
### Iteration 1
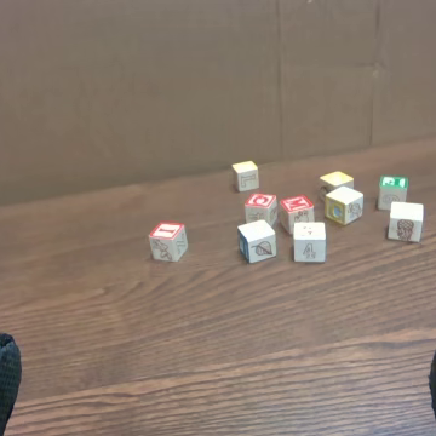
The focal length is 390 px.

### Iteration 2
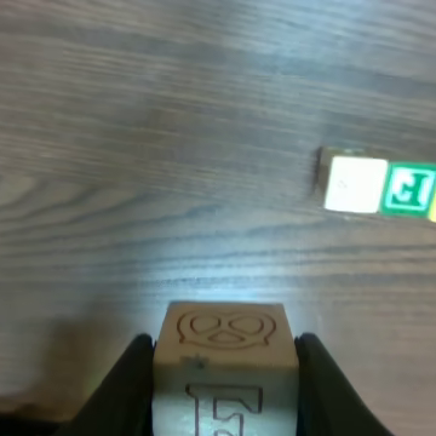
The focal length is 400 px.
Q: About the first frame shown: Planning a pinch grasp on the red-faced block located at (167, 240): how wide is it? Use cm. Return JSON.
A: {"value_cm": 3.9}
